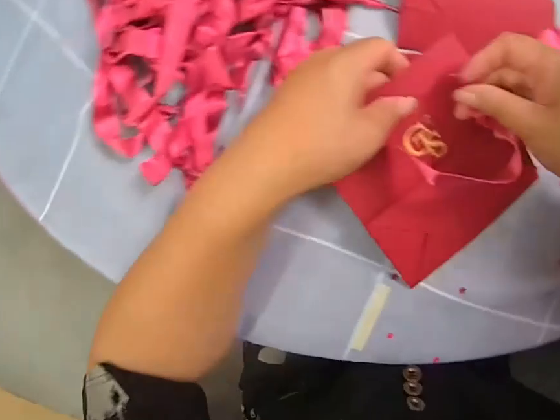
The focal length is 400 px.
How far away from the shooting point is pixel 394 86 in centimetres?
25.3

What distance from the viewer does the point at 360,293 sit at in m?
0.301

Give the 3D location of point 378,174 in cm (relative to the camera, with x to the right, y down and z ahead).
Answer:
(6.8, -2.4, 27.0)

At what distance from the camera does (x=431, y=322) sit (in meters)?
0.292

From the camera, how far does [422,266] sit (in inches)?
11.30

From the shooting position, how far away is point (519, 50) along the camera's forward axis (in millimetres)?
197

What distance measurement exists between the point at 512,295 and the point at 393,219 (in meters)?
0.125

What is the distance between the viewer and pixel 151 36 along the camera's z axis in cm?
29.1

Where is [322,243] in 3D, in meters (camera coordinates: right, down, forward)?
(0.032, 0.026, 0.304)

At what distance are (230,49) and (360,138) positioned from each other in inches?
5.34

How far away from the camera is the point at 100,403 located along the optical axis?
0.232 meters

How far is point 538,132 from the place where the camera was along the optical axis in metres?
0.200

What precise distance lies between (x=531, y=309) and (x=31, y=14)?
0.592m

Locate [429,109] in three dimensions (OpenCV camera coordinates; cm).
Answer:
(10.6, -7.0, 26.2)

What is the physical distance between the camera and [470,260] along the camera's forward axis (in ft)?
0.934
